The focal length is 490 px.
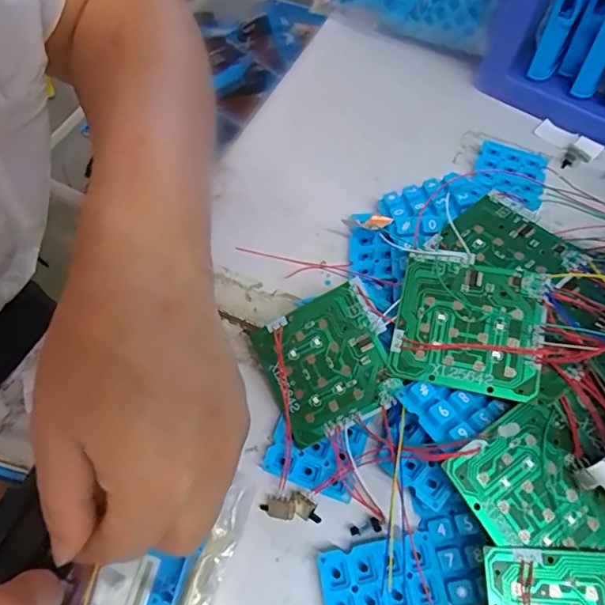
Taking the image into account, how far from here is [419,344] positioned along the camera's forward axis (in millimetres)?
260

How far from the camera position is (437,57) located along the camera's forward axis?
1.451 feet

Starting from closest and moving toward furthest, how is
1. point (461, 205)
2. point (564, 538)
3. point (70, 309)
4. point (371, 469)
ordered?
1. point (70, 309)
2. point (564, 538)
3. point (371, 469)
4. point (461, 205)

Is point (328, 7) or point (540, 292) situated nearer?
point (540, 292)

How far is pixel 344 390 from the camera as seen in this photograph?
0.897ft

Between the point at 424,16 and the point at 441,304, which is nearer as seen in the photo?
the point at 441,304

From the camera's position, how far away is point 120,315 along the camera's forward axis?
6.46 inches

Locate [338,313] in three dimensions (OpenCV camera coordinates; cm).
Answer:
(2.1, 0.6, 28.2)

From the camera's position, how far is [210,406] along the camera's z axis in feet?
0.582

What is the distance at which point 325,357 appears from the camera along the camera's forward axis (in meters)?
0.278

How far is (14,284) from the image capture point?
15.11 inches

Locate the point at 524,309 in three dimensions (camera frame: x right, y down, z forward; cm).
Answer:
(11.4, 0.4, 25.4)

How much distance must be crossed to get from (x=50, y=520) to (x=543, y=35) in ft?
1.499

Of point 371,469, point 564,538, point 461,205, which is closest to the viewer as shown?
point 564,538

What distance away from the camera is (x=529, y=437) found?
0.238 metres

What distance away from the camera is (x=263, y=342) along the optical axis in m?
0.288

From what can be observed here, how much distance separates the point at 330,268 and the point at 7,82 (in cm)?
21.1

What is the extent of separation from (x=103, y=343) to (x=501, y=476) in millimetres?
186

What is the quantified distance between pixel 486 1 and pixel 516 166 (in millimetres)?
141

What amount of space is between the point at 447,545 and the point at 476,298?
12.7 cm

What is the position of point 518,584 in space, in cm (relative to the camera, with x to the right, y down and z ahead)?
(9.3, 12.1, 21.6)

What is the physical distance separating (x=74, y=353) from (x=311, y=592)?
0.178m

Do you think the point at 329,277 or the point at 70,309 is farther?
the point at 329,277
